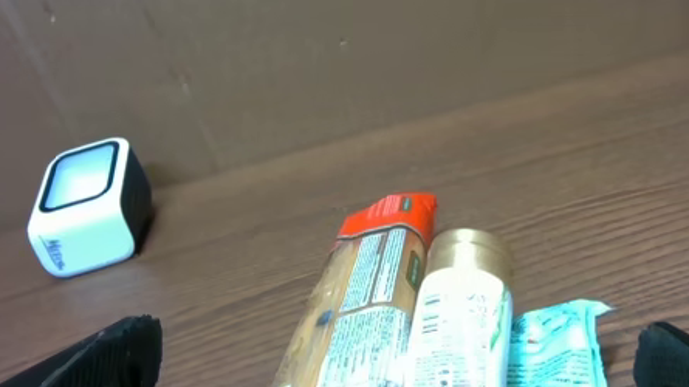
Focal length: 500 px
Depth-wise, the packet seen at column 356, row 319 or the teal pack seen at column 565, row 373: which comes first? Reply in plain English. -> The teal pack, by the look of it.
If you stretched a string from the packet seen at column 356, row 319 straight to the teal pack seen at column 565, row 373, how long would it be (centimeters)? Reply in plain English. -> 10.8 cm
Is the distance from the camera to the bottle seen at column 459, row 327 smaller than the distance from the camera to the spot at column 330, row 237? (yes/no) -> yes
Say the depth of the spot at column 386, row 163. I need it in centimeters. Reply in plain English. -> The spot at column 386, row 163 sits about 54.8 cm away.
